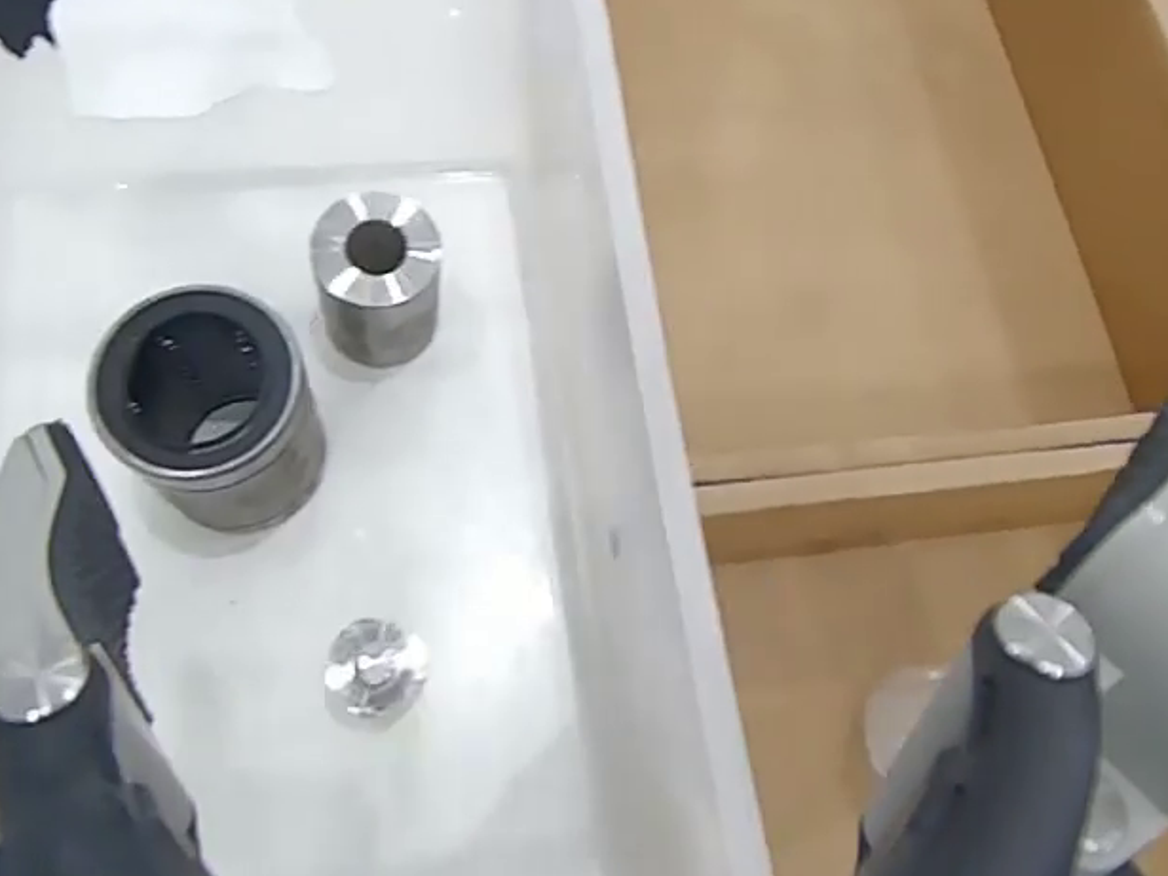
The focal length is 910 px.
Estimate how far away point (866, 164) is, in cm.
35.8
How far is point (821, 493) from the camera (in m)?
0.24
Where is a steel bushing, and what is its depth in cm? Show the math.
Location: (376, 287)
Endpoints: (316, 280), (441, 280)
Apparent span = 441 - 316 = 125 px
True span ≈ 3.5 cm
Distance from the camera = focal length * true span / apparent span = 910 * 3.5 / 125 = 25.5 cm
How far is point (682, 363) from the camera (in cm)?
31.6
